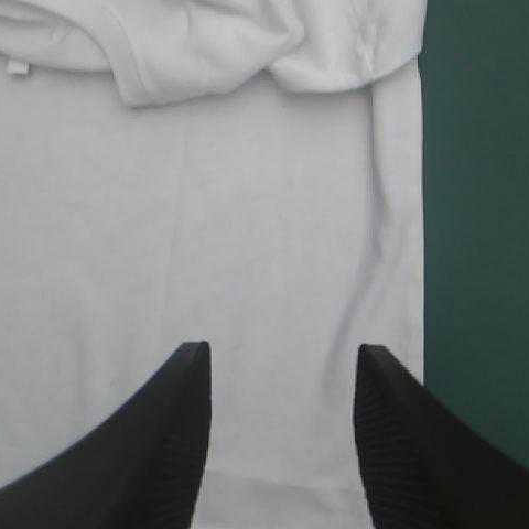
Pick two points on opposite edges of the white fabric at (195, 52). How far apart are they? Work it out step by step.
Actual span ≈ 27.3 cm
Edge pixels: (2, 52), (418, 52)
Span in the image = 418 − 2 = 416 px
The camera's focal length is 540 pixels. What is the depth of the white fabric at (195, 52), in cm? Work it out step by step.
Distance from the camera = focal length × actual span ÷ span in the image = 540 × 27.3 ÷ 416 = 35.4 cm
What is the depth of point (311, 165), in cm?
33.6
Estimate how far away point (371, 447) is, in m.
0.10
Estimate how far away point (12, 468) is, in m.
0.34
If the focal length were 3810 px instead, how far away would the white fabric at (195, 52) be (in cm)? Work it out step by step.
Distance from the camera = focal length × actual span ÷ span in the image = 3810 × 27.3 ÷ 416 = 250.0 cm
